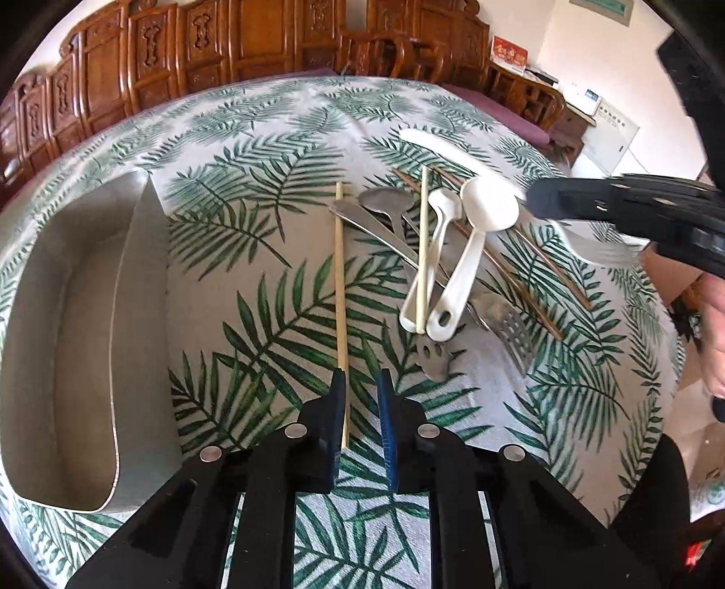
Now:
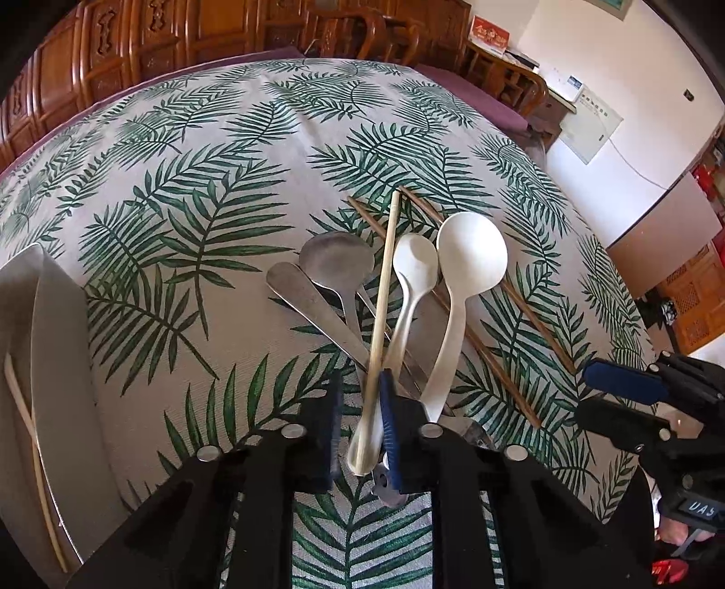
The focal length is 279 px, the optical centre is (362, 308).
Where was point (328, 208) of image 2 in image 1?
[377, 174]
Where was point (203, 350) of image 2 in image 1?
[279, 249]
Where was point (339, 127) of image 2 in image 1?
[381, 126]
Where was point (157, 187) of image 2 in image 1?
[237, 156]
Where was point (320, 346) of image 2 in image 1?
[374, 251]
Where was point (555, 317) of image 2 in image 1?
[568, 265]
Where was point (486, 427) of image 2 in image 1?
[512, 329]
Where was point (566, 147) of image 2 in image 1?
[589, 160]
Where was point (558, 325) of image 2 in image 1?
[571, 272]
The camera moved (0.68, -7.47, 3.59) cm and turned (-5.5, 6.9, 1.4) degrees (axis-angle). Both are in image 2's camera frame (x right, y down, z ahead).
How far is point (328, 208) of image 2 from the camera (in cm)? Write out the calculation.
Match in image 1: (377, 174)
Lens distortion: too large to triangulate
Estimated depth ≈ 18.6 cm
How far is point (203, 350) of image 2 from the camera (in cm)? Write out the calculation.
Match in image 1: (279, 249)
Lens distortion: too large to triangulate
Estimated depth ≈ 12.7 cm
